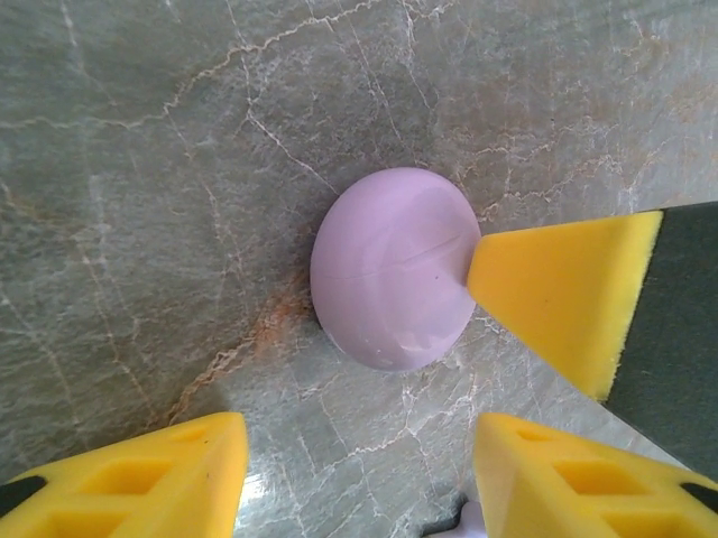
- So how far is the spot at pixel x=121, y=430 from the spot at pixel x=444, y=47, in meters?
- 0.124 m
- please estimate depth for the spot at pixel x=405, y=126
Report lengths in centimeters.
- 11.9 cm
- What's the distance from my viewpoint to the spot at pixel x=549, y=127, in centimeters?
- 16.6 cm
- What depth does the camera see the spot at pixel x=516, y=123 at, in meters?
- 0.152 m
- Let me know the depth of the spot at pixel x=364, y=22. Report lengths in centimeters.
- 10.6 cm
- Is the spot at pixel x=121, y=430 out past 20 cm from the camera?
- no
